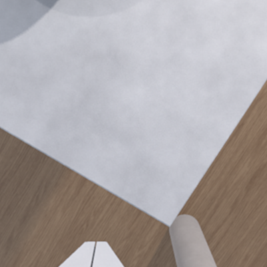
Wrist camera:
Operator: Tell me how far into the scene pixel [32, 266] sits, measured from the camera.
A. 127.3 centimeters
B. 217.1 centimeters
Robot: A
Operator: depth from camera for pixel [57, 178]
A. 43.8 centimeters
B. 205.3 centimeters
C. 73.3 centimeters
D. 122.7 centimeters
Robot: D
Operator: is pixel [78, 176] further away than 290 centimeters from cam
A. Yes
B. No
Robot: B
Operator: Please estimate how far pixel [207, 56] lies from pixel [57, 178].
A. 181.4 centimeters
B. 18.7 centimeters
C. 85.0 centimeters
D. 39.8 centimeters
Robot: C
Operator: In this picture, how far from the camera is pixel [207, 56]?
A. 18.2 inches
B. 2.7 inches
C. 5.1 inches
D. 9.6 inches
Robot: A
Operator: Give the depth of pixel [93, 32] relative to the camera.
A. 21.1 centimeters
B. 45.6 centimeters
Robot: B
